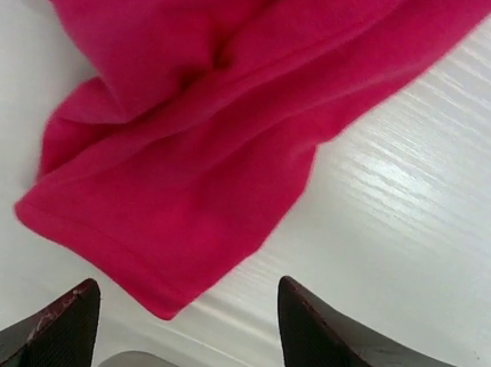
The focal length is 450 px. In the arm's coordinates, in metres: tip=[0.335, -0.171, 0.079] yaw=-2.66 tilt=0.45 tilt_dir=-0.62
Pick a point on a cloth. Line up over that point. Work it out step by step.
Cloth: at (234, 60)
Spot straight below the gripper: (215, 208)
Error right in the picture: about 0.008 m
Error up in the picture: about 0.066 m
Picture right, in the arm's axes = (cos(yaw), sin(yaw)) = (cos(-2.66), sin(-2.66)) = (-0.886, -0.463)
Picture up, in the arm's axes = (-sin(yaw), cos(yaw)) = (0.463, -0.886)
Move = error right * picture right + error up * picture up = 0.008 * (-0.886, -0.463) + 0.066 * (0.463, -0.886) = (0.023, -0.062) m
Target = tip + move = (0.335, -0.171) + (0.023, -0.062) = (0.358, -0.233) m
Length of the move = sqrt(0.023^2 + (-0.062)^2) = 0.066 m
Lined up to begin with (within 0.02 m)? 0.066 >= 0.02, so no
